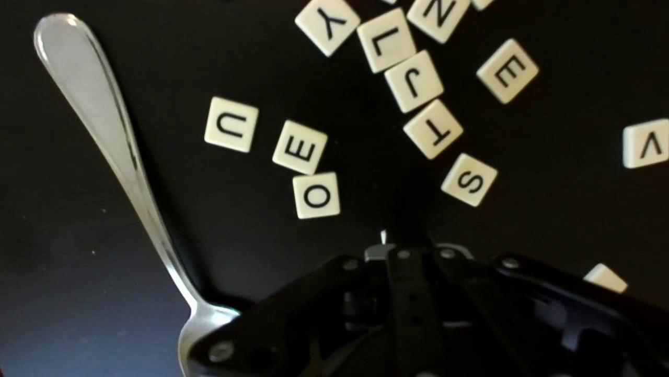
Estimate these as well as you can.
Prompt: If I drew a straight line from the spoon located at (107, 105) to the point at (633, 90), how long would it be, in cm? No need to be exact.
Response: approximately 22 centimeters

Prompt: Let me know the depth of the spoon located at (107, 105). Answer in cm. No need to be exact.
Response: approximately 15 centimeters

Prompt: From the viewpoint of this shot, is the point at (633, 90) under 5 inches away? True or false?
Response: false

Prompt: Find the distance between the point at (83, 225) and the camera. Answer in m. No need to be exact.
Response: approximately 0.17 meters

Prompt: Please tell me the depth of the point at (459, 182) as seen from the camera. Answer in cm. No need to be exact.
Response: approximately 17 centimeters

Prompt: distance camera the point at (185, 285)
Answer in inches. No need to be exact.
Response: approximately 7 inches

